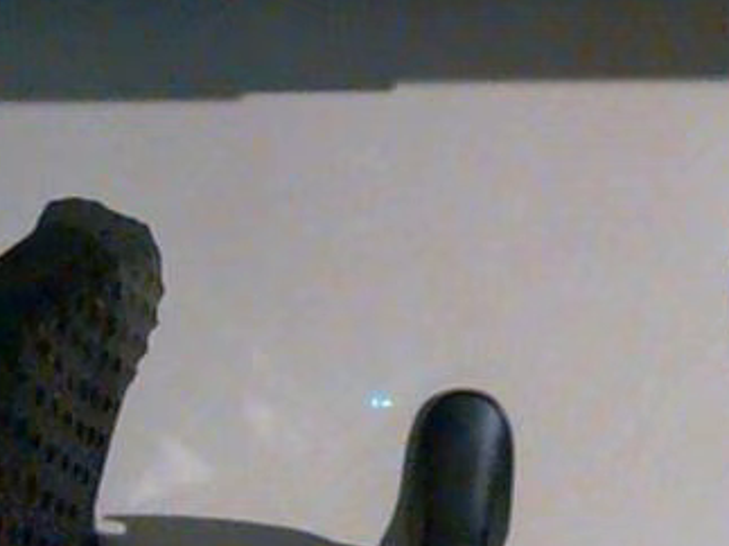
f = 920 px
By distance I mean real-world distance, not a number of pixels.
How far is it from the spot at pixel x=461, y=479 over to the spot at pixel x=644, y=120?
10.5 in.

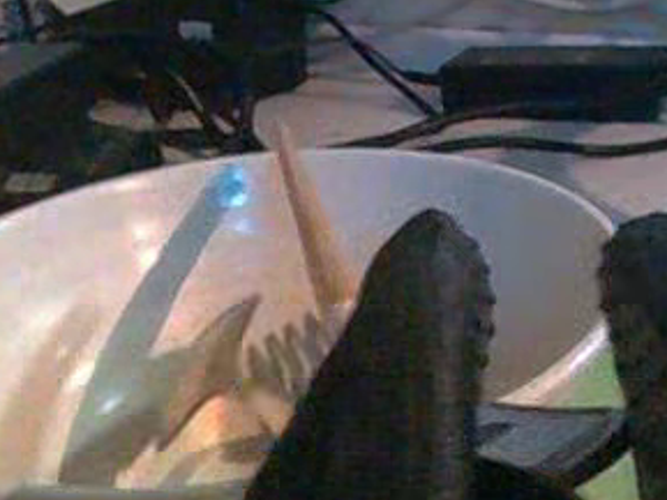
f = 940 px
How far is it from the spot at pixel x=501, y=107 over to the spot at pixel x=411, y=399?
18.1 in.

